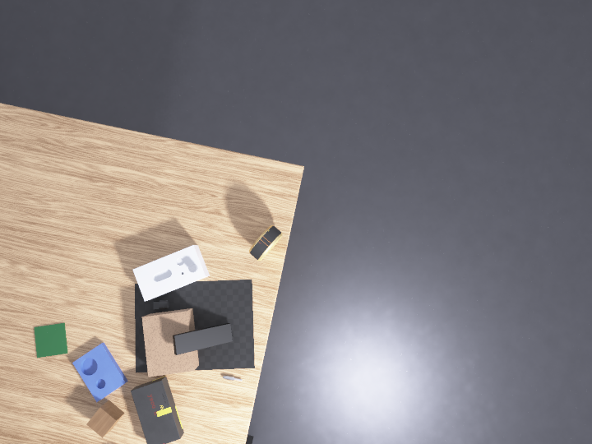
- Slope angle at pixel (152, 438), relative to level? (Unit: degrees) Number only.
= 0
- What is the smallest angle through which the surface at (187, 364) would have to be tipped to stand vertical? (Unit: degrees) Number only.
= 90
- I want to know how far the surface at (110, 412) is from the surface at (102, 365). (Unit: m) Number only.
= 0.11
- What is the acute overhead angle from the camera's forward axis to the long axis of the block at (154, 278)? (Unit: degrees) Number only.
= 69
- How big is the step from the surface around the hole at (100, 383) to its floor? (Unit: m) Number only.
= 0.01
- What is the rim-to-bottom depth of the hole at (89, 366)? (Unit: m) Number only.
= 0.01
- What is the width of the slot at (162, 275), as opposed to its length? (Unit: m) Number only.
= 0.02
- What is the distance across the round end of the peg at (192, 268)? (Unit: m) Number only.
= 0.02
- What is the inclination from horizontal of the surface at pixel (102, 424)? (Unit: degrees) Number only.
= 0
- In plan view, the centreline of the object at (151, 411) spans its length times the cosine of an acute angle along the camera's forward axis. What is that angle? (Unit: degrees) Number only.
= 18
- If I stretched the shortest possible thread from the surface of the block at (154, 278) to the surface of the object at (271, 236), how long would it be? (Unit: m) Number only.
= 0.11
